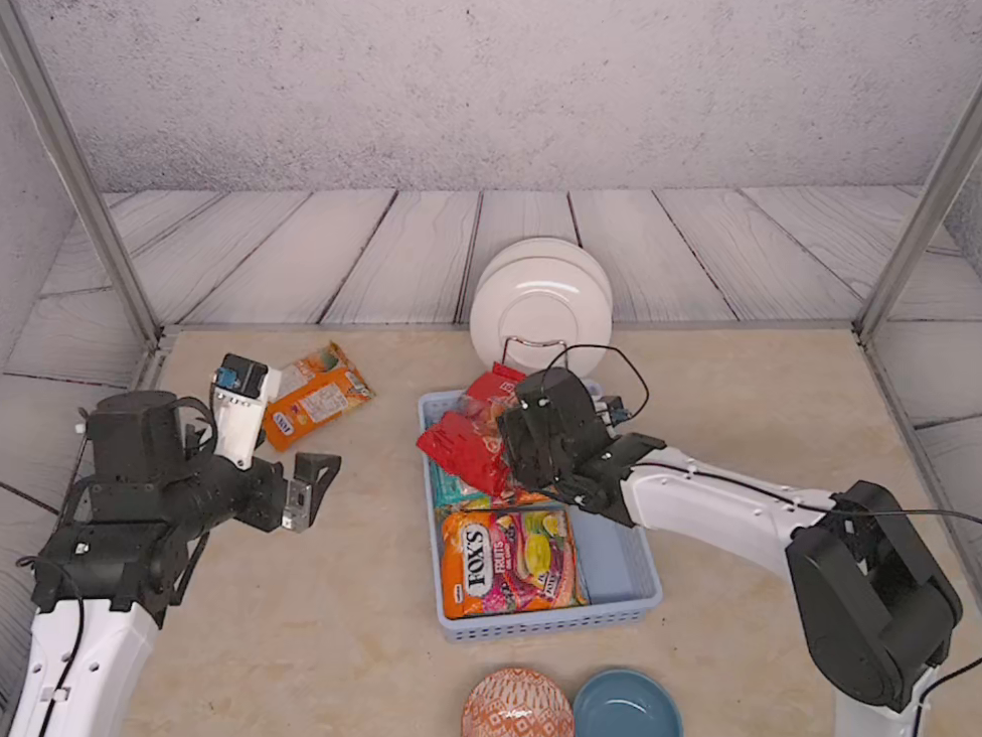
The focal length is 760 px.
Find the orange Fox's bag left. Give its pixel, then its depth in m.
(495, 561), 0.896 m
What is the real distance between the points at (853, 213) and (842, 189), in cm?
5.6
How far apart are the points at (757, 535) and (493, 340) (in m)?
0.567
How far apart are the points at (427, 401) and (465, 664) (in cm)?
34.1
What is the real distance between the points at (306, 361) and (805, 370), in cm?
77.5
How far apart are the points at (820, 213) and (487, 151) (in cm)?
50.2
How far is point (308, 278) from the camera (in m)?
1.197
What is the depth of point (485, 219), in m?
1.111
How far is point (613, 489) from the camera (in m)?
0.671
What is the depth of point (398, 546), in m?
0.984
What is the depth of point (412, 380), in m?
1.174
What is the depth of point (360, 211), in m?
1.099
